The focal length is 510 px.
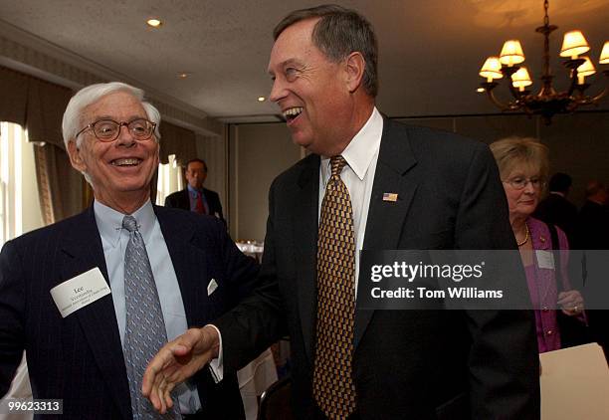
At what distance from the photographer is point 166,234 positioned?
1.55m

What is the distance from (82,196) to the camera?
267 inches

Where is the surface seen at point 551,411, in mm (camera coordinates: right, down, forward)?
(783, 638, 1606)

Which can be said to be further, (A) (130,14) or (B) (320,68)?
(A) (130,14)

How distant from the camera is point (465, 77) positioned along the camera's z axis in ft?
23.6

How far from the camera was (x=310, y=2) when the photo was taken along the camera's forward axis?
4406mm

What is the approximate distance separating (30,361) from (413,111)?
29.5ft

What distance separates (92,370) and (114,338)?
0.32 ft

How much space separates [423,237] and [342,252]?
213mm

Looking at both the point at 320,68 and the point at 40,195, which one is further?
the point at 40,195

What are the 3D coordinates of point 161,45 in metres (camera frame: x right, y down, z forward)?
(-1.59, -1.84, 5.66)

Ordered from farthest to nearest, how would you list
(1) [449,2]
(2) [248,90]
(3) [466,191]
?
(2) [248,90] > (1) [449,2] > (3) [466,191]

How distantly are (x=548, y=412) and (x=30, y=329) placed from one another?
61.2 inches

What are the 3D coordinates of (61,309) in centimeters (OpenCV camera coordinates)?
(-64, 26, 133)

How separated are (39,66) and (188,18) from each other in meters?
1.99

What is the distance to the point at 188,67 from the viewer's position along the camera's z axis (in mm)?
6523

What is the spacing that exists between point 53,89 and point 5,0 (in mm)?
1853

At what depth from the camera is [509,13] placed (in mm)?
4828

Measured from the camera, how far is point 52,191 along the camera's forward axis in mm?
6191

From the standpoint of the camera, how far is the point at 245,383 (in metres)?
2.43

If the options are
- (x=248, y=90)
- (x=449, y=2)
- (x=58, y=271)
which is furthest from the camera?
(x=248, y=90)

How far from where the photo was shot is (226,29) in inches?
202

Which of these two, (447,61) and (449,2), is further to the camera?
(447,61)
